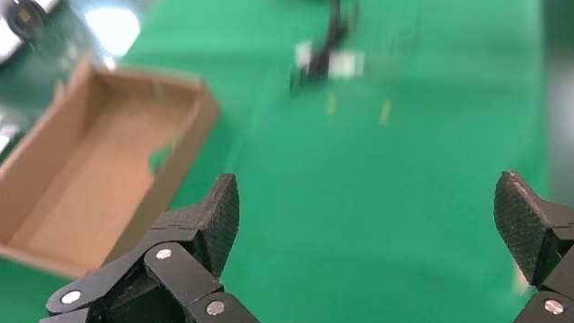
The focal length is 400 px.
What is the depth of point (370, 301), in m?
0.368
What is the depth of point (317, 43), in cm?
53.5
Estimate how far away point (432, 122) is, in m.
0.455
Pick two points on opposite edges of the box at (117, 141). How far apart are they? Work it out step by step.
True size: about 25.3 cm
Edges: (22, 264), (170, 74)
Apparent size = sqrt((170 - 22)^2 + (264 - 74)^2) = 241 px
